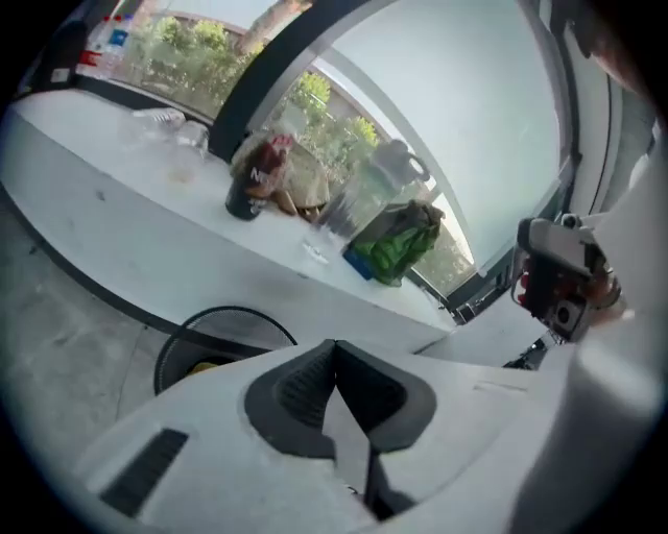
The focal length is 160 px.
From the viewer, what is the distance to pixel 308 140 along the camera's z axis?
40.6 cm

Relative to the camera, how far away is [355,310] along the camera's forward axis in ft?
1.074

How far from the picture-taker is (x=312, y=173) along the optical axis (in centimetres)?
33.3

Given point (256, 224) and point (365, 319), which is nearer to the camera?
point (256, 224)

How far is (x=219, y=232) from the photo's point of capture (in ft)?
0.562

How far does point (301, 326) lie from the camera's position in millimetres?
336

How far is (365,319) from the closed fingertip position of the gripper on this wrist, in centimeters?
27.7

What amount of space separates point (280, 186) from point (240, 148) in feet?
0.450

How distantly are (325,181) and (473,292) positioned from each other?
4.647ft

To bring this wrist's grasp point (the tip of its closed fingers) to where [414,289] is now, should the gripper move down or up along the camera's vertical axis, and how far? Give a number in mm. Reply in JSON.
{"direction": "down", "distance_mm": 73}

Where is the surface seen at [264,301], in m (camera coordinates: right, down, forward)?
(-0.122, 0.068, 0.261)

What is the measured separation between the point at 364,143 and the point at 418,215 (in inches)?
11.70

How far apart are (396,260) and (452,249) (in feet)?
2.215

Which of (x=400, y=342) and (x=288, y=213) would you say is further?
(x=400, y=342)

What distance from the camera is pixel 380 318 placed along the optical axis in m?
0.376

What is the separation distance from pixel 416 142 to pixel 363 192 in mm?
437

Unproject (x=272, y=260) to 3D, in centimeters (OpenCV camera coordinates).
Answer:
(-8.4, -0.5, 21.1)

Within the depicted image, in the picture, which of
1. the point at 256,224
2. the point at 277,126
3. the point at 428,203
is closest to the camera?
the point at 277,126

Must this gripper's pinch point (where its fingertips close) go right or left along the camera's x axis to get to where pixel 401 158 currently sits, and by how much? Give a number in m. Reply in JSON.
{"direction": "right", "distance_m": 0.085}

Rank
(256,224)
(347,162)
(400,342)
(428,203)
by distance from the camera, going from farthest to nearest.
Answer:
(400,342) > (347,162) > (428,203) > (256,224)

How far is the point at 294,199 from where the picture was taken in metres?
0.334

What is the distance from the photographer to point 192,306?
236 millimetres

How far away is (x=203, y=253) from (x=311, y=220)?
10.01 inches

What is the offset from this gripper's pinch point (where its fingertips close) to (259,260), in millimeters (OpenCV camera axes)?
(-110, -58, 95)

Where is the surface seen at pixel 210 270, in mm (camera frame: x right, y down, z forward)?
(-183, 10, 199)

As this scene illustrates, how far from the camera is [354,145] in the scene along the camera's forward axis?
43.0cm
